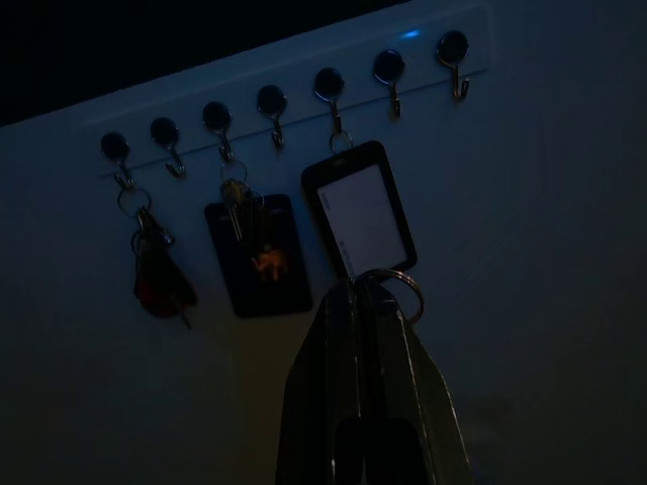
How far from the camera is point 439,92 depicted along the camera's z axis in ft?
0.803

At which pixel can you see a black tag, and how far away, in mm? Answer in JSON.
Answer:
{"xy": [261, 258], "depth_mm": 274}

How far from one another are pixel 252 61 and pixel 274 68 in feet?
0.045

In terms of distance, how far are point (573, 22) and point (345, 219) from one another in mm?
171

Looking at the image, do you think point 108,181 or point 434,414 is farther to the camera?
point 108,181

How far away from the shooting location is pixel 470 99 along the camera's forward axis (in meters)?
0.245

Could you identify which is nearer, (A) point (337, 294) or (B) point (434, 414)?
(B) point (434, 414)

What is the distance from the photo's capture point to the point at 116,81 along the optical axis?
0.249 metres

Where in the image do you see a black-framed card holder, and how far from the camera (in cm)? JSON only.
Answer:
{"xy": [359, 207], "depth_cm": 26.6}

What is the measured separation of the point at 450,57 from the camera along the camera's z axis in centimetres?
23.6

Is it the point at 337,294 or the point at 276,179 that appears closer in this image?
the point at 337,294

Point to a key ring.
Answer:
[399, 288]

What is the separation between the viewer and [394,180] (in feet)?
0.865

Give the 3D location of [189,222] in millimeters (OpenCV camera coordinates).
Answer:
(-93, -16, 279)

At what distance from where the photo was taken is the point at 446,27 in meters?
0.232

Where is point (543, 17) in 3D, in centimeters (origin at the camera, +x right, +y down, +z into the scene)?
(12.2, -12.8, 22.9)

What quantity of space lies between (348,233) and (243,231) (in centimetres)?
6.9

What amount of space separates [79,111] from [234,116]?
98 mm

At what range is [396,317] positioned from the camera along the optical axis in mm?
86

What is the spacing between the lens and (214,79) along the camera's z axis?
24.5 centimetres
